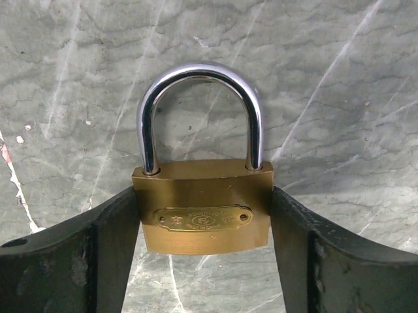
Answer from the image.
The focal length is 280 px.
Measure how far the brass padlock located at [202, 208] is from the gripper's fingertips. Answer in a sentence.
The straight-line distance between the gripper tips and the brass padlock located at [202, 208] is 0.016 m.

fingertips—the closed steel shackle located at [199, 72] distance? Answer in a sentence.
From the fingertips, the distance to the closed steel shackle located at [199, 72] comes to 0.061 m.

